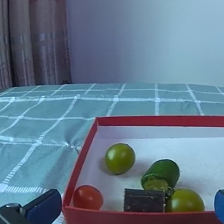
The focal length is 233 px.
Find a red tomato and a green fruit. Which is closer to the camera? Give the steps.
Red tomato: at (88, 197), depth ≈ 19.6 cm
Green fruit: at (119, 158), depth ≈ 25.2 cm
Depths: 19.6 < 25.2
Answer: red tomato
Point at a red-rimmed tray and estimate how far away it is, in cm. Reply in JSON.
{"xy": [139, 222], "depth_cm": 17.1}
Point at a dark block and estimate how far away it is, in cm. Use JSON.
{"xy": [144, 205], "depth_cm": 17.6}
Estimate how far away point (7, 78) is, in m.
0.868
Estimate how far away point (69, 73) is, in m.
1.324
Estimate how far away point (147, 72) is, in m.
1.193
